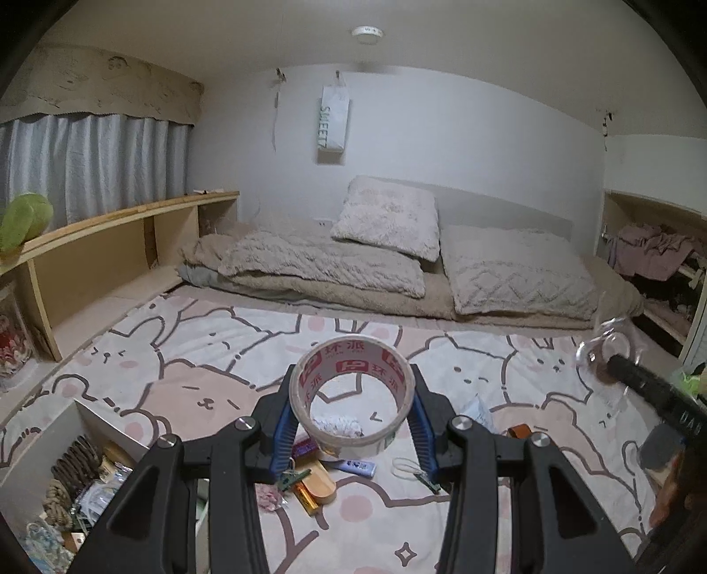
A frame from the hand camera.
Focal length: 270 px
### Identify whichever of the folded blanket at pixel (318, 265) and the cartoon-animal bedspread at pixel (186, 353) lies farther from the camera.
I'd go with the folded blanket.

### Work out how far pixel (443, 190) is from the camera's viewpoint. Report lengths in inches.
Looks like 42.5 in.

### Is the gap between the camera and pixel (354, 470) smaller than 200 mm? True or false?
False.

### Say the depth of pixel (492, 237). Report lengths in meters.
Roughly 0.946 m.

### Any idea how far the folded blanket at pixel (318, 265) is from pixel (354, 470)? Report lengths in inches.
roughly 24.5 in

